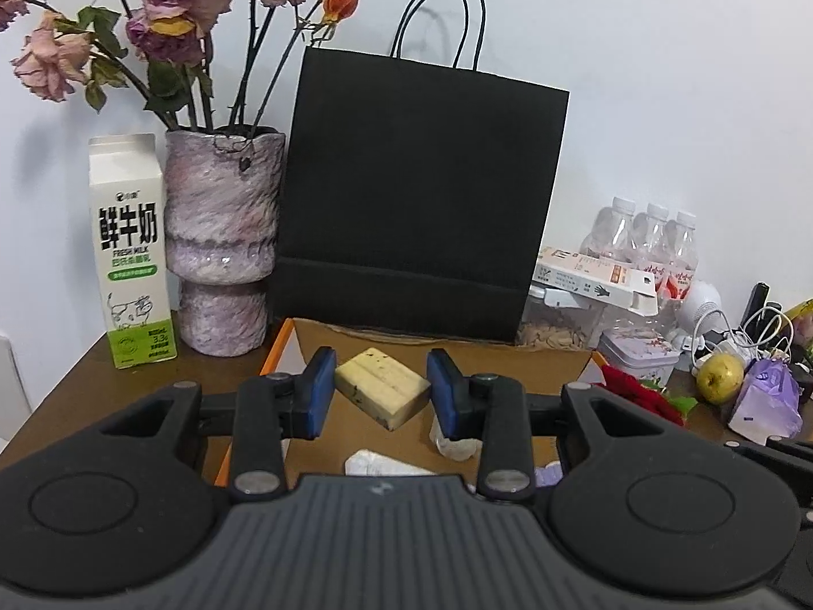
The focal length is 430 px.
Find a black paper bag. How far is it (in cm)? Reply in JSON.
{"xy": [415, 198], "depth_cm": 39.5}
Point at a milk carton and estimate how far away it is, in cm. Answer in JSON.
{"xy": [126, 177], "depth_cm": 33.7}
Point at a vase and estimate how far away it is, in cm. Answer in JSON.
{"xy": [221, 182], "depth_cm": 36.8}
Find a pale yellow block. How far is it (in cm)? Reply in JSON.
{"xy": [374, 381], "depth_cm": 13.2}
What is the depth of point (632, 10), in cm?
42.9
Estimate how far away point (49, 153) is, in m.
0.47
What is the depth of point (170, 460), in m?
0.06
